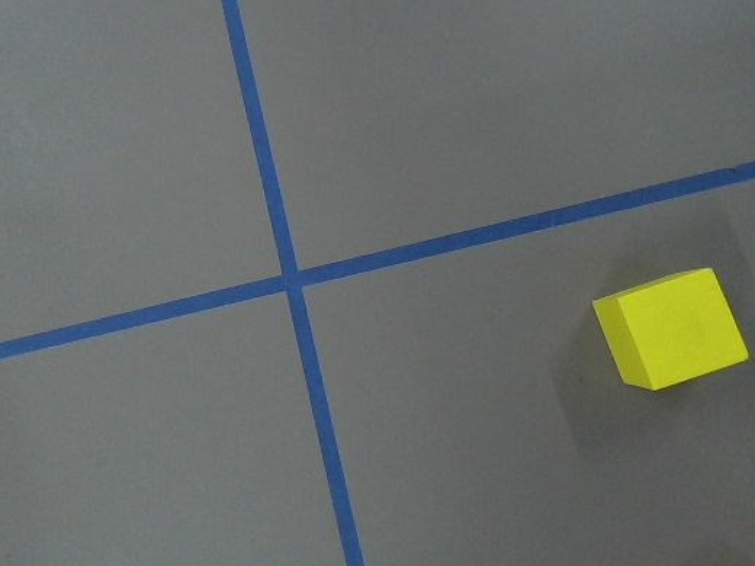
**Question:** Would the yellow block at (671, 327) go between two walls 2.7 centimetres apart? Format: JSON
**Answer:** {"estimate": false}

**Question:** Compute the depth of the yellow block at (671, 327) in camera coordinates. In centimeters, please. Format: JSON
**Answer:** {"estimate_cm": 34.3}

